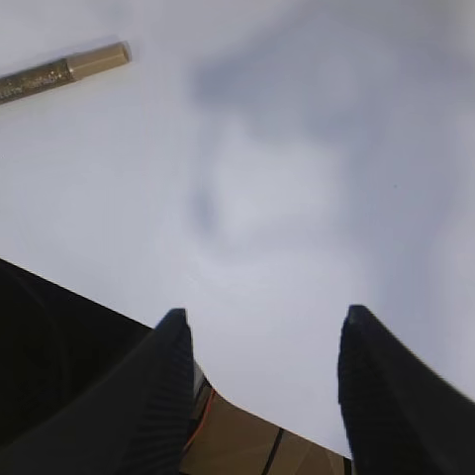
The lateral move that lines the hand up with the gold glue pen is 0.12m left.
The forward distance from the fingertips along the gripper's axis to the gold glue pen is 0.19m.
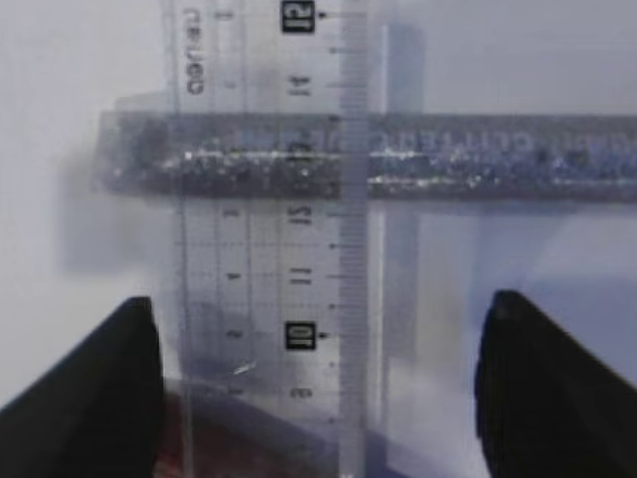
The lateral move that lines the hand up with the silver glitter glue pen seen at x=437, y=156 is 0.02m right.
